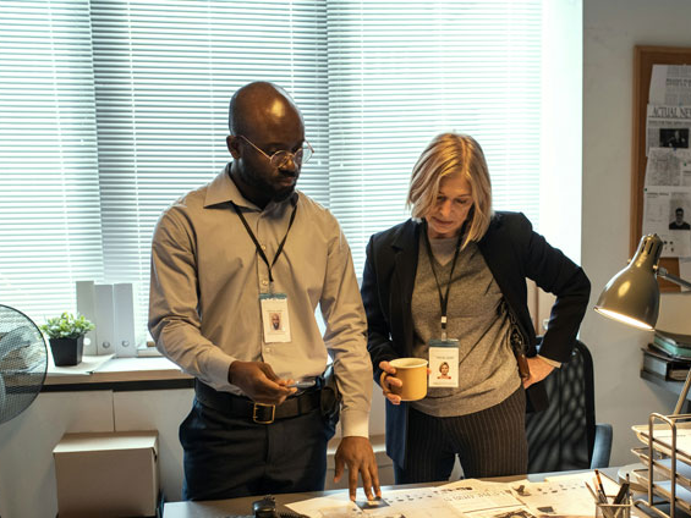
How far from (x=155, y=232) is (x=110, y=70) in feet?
5.74

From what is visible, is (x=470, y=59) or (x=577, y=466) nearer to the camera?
(x=577, y=466)

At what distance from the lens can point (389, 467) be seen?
2889mm

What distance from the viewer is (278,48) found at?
3.17 m

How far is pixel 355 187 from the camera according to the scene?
10.8 feet

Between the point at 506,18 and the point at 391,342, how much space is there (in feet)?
6.94

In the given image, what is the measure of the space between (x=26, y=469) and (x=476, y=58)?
284cm

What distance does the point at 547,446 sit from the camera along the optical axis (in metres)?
2.29

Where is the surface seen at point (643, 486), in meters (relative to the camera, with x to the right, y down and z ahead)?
(0.67, 0.52, 1.44)

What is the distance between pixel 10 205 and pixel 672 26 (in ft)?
10.4

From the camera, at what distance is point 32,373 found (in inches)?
94.0

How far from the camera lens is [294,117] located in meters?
1.63

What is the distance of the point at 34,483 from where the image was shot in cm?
284

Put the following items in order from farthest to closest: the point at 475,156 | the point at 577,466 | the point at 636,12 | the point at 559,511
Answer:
the point at 636,12, the point at 577,466, the point at 475,156, the point at 559,511

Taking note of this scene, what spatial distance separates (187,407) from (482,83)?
84.1 inches

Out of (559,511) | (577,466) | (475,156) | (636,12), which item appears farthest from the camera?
(636,12)

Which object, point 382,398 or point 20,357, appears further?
point 382,398

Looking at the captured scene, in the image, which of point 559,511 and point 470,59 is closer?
point 559,511

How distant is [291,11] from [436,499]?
8.07 ft

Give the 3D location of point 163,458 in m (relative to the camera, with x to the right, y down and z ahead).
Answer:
(-0.80, 0.88, 2.88)

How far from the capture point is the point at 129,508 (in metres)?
2.60

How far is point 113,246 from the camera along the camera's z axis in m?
3.17

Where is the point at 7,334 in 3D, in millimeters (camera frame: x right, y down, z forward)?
(-1199, 267, 2351)
